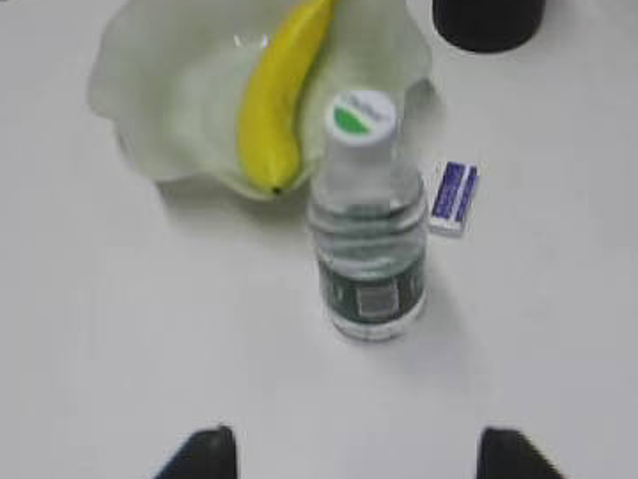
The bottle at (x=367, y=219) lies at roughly thirty-nine centimetres from the camera.
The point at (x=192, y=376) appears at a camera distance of fifty centimetres.
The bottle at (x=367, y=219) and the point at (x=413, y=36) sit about twenty-one centimetres from each other.
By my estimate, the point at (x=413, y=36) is fifty-five centimetres from the camera.
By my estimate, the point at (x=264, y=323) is fifty-one centimetres from the camera.
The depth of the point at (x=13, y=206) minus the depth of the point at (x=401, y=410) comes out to eleven centimetres.
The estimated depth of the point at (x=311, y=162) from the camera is fifty-six centimetres.
